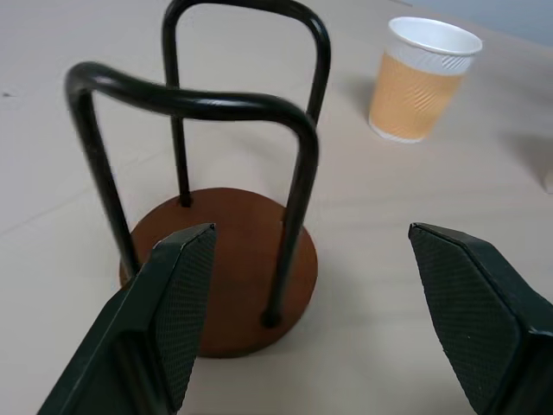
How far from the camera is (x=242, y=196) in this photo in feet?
0.711

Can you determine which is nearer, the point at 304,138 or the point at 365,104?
the point at 304,138

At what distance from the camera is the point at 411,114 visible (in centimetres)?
28.2

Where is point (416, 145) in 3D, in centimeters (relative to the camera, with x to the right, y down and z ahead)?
(12.5, -5.7, 30.3)

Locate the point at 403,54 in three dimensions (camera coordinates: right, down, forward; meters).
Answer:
(0.095, -0.116, 0.254)

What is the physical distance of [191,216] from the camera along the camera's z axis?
7.91 inches

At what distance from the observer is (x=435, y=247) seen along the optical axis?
0.291ft

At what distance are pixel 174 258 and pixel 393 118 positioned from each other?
0.263 metres

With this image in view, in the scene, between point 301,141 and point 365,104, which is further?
point 365,104

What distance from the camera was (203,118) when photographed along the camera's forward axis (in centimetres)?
7.3

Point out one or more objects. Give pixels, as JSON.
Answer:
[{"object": "holder", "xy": [220, 258]}]

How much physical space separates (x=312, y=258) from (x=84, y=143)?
0.129m

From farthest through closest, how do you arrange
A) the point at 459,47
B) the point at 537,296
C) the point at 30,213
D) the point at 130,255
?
1. the point at 459,47
2. the point at 30,213
3. the point at 130,255
4. the point at 537,296

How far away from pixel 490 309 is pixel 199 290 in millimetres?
64

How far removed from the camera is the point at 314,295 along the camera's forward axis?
18.2 cm

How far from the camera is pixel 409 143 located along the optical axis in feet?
0.996

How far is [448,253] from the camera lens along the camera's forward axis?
8.1 centimetres
